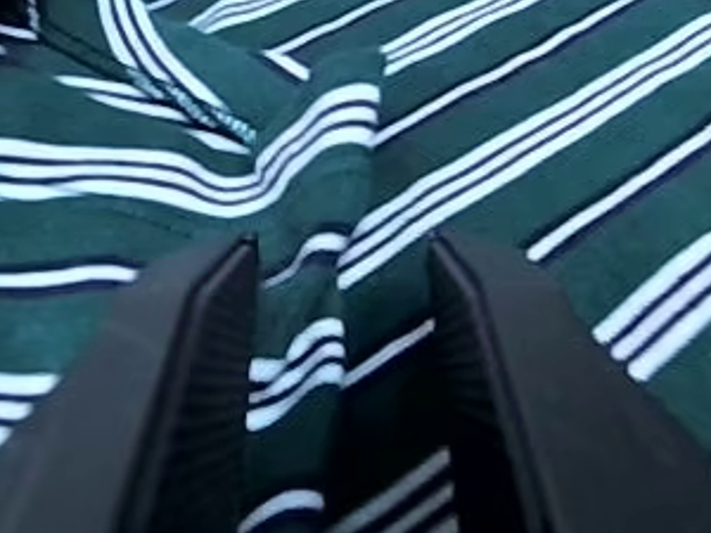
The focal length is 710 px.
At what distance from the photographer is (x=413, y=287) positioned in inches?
4.41

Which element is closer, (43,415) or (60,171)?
(43,415)

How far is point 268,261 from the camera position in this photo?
110 mm

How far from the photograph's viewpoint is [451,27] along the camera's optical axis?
0.15 meters

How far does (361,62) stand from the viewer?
0.446 ft

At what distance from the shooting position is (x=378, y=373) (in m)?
0.10

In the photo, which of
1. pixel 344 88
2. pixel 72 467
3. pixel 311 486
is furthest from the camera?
pixel 344 88

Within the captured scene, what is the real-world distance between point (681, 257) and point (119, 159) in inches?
3.64

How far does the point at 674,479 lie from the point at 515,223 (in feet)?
0.21

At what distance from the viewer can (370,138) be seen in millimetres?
121

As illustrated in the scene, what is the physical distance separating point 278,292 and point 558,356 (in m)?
0.05

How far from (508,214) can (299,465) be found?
0.186ft

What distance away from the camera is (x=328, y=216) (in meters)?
0.11

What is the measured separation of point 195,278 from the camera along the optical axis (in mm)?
77

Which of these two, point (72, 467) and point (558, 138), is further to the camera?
point (558, 138)

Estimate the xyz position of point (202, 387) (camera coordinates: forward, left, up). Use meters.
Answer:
(0.070, 0.015, -0.012)

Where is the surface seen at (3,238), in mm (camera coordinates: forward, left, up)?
(105, 54, 4)

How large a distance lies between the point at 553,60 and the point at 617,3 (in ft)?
0.08

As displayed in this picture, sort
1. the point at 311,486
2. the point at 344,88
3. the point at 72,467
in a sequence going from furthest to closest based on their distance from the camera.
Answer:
the point at 344,88 → the point at 311,486 → the point at 72,467

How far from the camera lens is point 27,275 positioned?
103 mm

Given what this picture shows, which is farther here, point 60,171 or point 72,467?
point 60,171

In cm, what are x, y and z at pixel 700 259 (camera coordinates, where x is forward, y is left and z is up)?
(12.0, -5.4, 0.1)

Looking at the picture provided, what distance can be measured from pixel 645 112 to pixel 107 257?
0.10m
